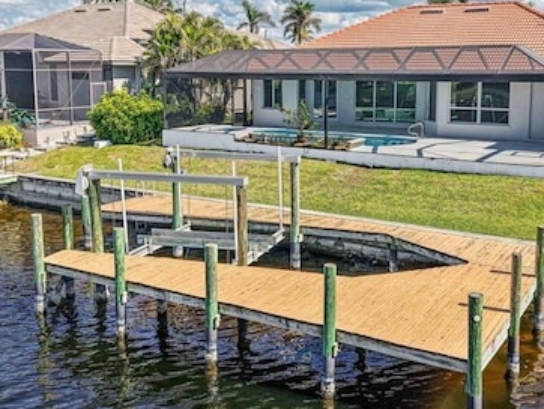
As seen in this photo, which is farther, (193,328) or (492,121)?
(492,121)

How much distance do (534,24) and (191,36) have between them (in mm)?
14176

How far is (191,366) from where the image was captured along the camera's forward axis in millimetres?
10769

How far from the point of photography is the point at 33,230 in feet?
40.8

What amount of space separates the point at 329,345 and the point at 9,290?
792 centimetres

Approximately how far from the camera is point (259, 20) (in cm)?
5934

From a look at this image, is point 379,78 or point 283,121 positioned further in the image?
point 283,121

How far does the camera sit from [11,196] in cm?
2278

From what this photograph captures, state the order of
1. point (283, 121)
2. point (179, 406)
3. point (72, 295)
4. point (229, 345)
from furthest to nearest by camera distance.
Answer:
1. point (283, 121)
2. point (72, 295)
3. point (229, 345)
4. point (179, 406)

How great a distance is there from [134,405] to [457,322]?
478cm

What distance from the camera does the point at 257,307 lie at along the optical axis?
10.3 metres

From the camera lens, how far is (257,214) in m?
16.4

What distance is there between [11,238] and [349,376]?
1170 cm

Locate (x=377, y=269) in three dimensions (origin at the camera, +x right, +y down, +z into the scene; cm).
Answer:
(241, 147, 1467)

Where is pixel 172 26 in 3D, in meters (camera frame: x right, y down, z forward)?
(-4.23, -7.56, 27.26)

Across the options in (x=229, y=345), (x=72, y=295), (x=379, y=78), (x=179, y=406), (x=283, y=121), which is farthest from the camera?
(x=283, y=121)

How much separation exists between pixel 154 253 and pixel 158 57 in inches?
532

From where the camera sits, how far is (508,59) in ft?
62.0

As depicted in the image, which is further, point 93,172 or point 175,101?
point 175,101

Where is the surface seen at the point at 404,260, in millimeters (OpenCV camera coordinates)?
(3025, 1270, 14655)

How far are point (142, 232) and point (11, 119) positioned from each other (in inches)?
566

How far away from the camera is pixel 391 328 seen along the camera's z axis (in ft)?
30.4

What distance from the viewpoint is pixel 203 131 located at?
24735mm
